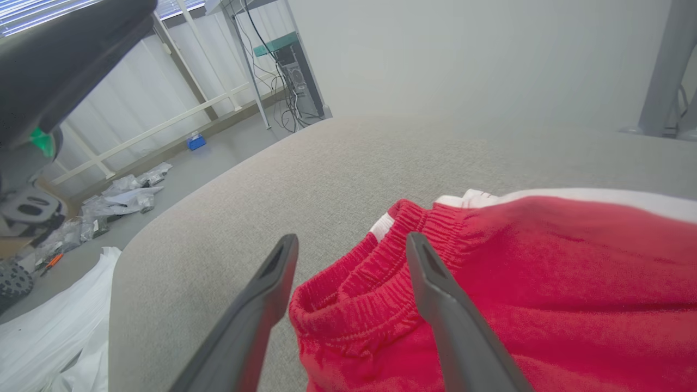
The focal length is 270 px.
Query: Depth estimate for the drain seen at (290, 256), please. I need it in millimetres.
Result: The camera can't see the drain from here.
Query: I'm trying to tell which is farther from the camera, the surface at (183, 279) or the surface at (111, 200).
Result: Between the surface at (183, 279) and the surface at (111, 200), the one lying at greater depth is the surface at (111, 200).
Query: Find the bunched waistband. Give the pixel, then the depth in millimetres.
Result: (370, 283), 131mm
